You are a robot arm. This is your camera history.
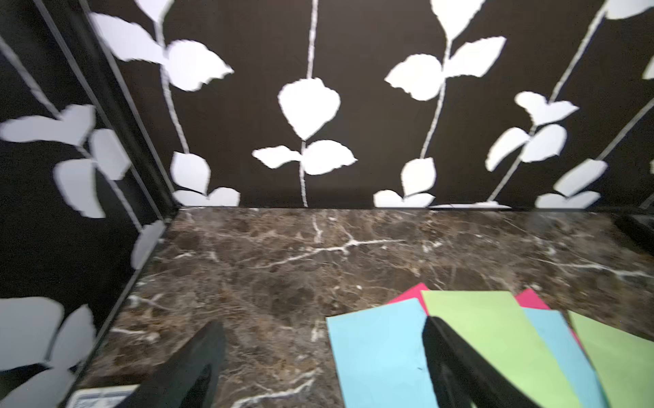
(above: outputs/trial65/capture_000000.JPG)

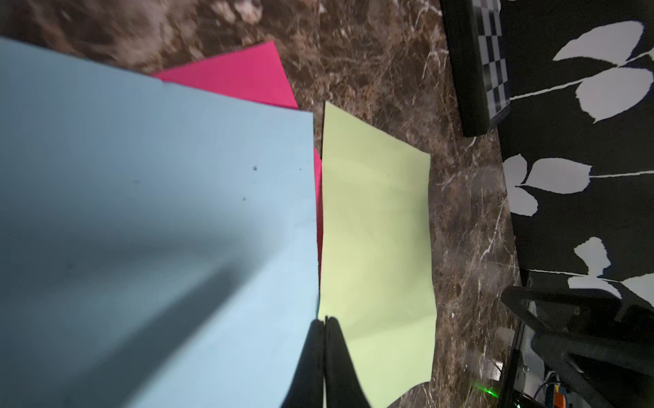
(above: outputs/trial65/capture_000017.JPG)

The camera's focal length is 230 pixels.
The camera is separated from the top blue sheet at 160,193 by 9.3 centimetres.
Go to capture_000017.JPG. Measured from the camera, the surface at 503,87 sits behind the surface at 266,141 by 23.3 centimetres.
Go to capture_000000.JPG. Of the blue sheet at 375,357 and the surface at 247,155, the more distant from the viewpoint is the surface at 247,155.
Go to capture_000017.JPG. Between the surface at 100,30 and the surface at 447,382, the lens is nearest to the surface at 100,30.
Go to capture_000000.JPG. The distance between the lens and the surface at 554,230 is 48.1 centimetres.
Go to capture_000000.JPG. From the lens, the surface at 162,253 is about 40.4 centimetres away.
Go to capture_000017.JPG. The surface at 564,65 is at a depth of 40.4 centimetres.
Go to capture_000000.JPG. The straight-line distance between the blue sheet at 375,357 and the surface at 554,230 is 47.5 centimetres.
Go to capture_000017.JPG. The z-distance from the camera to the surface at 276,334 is 12.5 centimetres.
